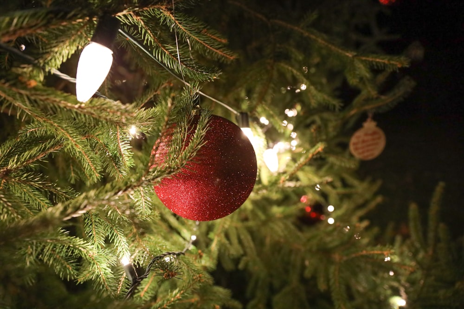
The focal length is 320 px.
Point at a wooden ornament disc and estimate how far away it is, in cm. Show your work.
Pixel: (367, 141)
Edge pixels: (358, 158), (376, 122)
Span in pixels = √((376 - 358)² + (158 - 122)²) = 40 px
Actual span ≈ 7.4 cm
Depth = focal length × actual span / span in pixels = 320 × 7.4 / 40 = 59.2 cm
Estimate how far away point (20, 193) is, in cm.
25.6
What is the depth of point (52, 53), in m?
0.19
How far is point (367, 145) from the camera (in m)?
0.59
